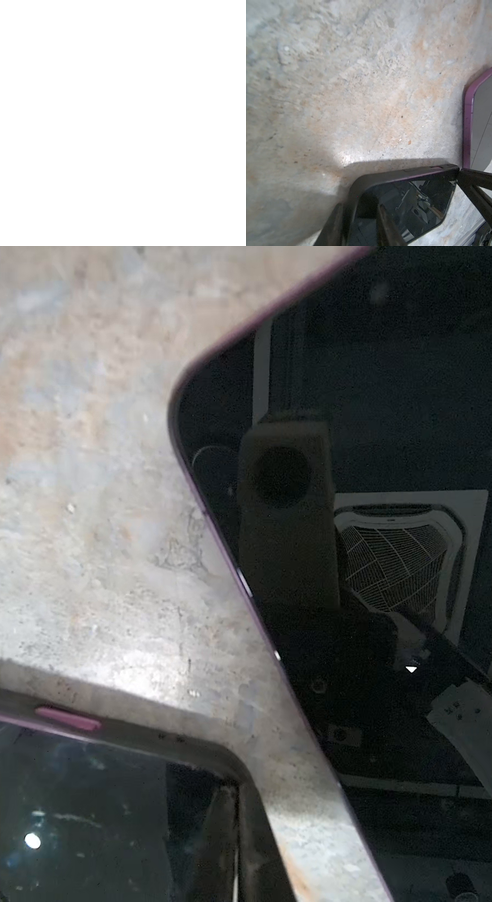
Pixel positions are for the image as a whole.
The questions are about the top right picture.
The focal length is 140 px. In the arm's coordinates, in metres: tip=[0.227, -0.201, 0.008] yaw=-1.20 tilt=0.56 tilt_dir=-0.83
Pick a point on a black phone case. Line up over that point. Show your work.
Black phone case: pixel (403, 172)
Where the gripper would land: (357, 210)
Offset right in the picture: about 0.044 m
Offset up in the picture: about 0.013 m
Picture right, in the arm's axes = (cos(yaw), sin(yaw)) = (cos(-1.20), sin(-1.20)) = (0.362, -0.932)
Picture up, in the arm's axes = (-sin(yaw), cos(yaw)) = (0.932, 0.362)
Move = offset right * picture right + offset up * picture up = 0.044 * (0.362, -0.932) + 0.013 * (0.932, 0.362) = (0.028, -0.036) m
Goal = tip + move = (0.227, -0.201) + (0.028, -0.036) = (0.255, -0.237) m
Distance to move = sqrt(0.028^2 + (-0.036)^2) = 0.046 m
Lined up to begin with (within 0.02 m)? 0.046 >= 0.02, so no
